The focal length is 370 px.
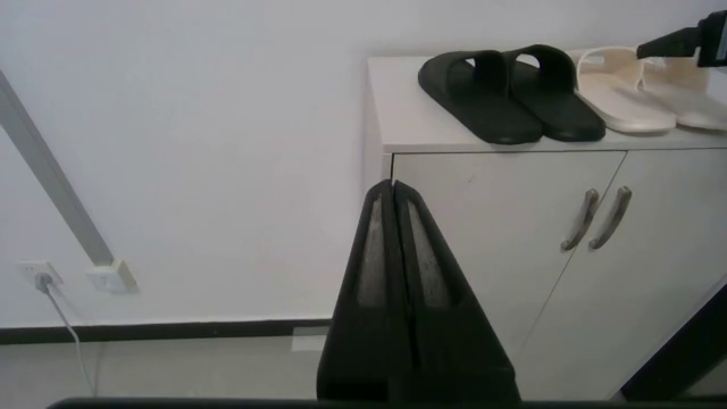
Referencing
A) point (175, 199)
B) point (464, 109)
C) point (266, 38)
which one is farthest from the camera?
point (175, 199)

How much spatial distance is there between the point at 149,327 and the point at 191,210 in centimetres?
36.5

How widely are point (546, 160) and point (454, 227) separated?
104 millimetres

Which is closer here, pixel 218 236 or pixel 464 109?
pixel 464 109

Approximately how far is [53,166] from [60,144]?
4.1 cm

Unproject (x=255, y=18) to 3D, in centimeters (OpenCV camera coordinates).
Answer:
(-13.5, -24.1, 47.0)

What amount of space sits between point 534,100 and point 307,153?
34.3 cm

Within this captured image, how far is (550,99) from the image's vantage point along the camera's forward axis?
360 millimetres

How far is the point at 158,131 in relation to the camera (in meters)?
0.55

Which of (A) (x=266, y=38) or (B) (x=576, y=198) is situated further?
(A) (x=266, y=38)

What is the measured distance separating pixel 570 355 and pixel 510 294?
226 mm

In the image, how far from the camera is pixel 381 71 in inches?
17.73

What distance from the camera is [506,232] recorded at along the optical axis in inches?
15.06

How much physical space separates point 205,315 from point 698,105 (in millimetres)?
884

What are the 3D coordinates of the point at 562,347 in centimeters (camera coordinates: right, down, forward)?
(30.6, 21.1, 55.5)

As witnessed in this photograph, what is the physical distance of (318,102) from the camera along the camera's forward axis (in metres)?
0.54

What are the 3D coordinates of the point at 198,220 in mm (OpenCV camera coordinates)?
(-288, 23, 654)

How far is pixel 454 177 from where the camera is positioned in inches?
13.03

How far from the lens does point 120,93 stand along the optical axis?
0.51 metres

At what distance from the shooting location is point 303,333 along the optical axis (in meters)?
0.87

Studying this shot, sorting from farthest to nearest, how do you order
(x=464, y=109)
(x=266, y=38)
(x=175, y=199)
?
(x=175, y=199) → (x=266, y=38) → (x=464, y=109)

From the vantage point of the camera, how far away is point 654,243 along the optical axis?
416mm

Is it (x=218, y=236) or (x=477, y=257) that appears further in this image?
(x=218, y=236)
